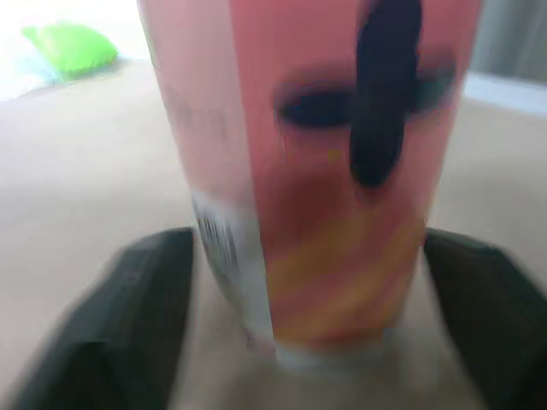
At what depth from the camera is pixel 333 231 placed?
0.206 feet

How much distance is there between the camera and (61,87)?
36.1 centimetres

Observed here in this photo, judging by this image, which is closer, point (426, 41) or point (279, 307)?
point (426, 41)

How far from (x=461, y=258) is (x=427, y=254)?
0.012m

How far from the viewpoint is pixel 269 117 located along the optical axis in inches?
2.10

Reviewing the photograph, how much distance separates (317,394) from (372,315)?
0.076 feet

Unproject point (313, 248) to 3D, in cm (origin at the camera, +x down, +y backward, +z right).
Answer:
(0.8, -6.4, 0.7)

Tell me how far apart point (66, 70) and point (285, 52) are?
464mm

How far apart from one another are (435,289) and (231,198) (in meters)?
0.059

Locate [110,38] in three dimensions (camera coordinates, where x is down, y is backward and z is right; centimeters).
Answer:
(-23.9, -46.8, -23.2)

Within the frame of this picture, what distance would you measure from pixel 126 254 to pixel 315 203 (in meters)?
0.043

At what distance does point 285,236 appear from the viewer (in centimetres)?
6.3

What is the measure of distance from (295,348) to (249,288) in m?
0.021

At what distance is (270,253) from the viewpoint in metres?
0.066

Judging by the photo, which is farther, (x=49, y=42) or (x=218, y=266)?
(x=49, y=42)

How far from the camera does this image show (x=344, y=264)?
6.7 cm

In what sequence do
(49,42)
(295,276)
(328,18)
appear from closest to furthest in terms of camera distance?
(328,18), (295,276), (49,42)

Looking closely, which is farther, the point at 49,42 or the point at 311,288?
the point at 49,42

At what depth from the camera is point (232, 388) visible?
80mm

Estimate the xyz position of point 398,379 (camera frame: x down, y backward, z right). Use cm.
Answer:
(4.2, -8.1, 3.0)

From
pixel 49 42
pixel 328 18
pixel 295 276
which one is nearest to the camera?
pixel 328 18

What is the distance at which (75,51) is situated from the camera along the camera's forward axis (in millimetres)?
404

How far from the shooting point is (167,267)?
75mm
